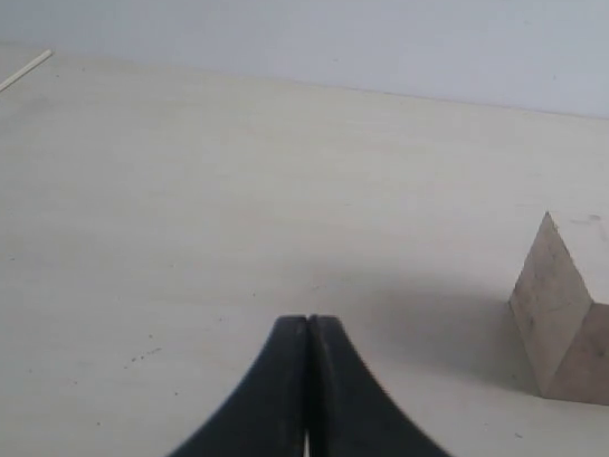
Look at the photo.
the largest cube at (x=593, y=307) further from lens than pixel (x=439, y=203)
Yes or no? No
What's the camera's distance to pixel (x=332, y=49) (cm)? 64.0
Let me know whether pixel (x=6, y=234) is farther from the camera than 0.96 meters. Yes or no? No
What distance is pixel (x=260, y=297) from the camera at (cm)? 37.0
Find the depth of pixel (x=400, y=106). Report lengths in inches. 24.9
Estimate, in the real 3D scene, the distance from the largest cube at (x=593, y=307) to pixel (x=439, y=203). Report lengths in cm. 20.8
